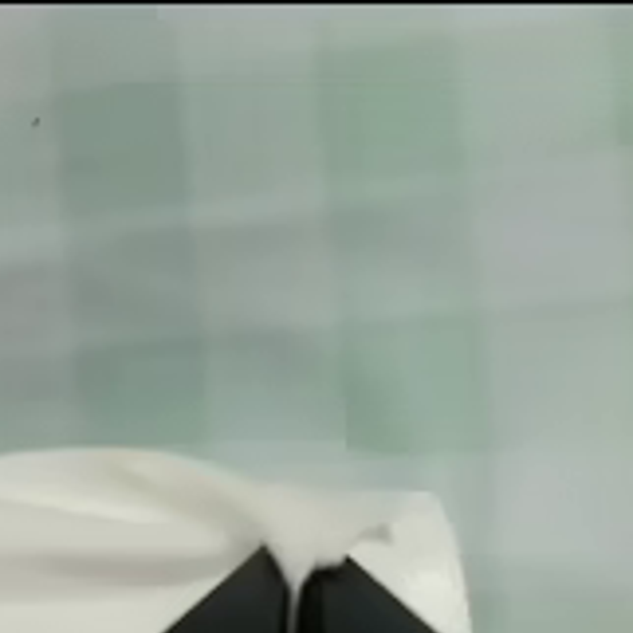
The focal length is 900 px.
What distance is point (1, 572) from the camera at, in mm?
251
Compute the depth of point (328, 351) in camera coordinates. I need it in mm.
249
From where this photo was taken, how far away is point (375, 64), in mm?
256
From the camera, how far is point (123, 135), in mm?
265
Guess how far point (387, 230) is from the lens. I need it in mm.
251
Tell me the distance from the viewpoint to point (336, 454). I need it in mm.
246
